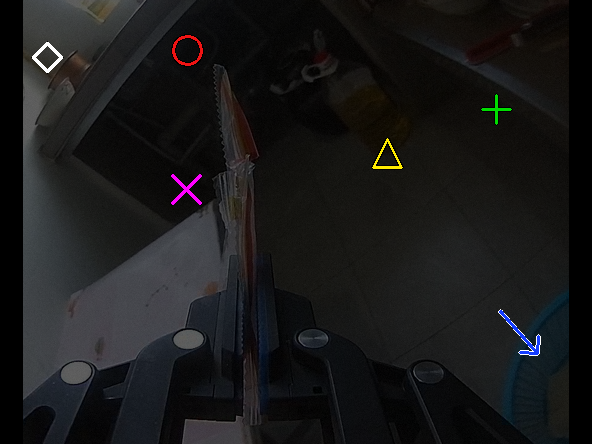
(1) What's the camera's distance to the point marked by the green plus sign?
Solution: The z-distance from the camera to the point marked by the green plus sign is 0.81 m.
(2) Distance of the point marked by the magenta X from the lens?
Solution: The point marked by the magenta X appears at a camera distance of 1.63 m.
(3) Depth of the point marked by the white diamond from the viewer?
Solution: Seen from the camera, the point marked by the white diamond lies at a depth of 1.26 m.
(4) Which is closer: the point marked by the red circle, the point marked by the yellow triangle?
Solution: Checking the point marked by the red circle against the point marked by the yellow triangle, the one with less depth is the point marked by the yellow triangle.
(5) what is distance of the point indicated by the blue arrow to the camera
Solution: The point indicated by the blue arrow has a depth from the camera of 0.38 m.
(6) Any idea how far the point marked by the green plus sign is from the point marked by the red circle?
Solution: The point marked by the green plus sign and the point marked by the red circle sit about 1.07 m from each other.
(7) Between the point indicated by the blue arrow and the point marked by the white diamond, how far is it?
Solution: The estimated distance from the point indicated by the blue arrow to the point marked by the white diamond is 1.91 m.
